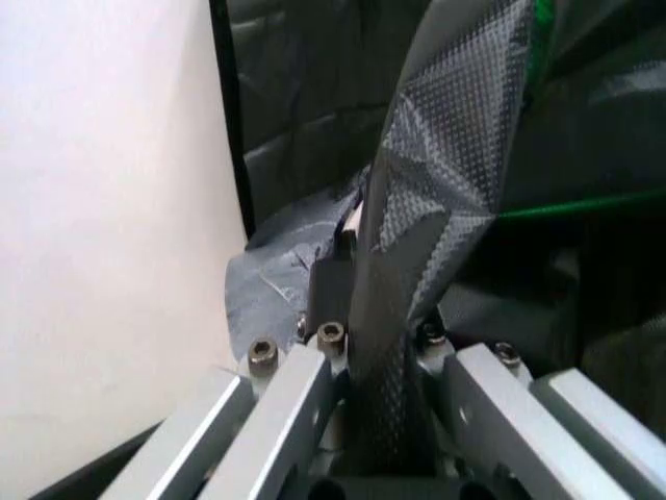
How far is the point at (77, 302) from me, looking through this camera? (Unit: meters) Approx. 0.365m
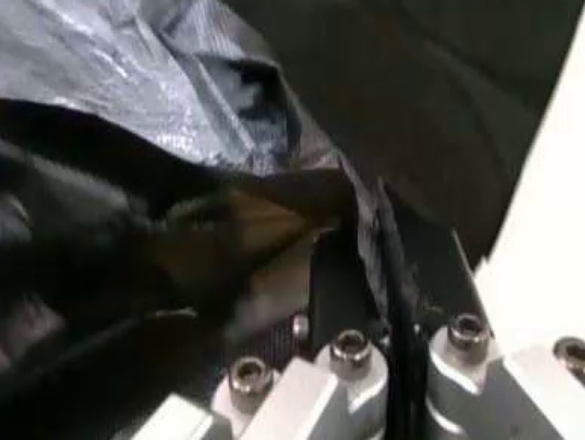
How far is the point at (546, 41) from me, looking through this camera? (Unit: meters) Approx. 0.275m
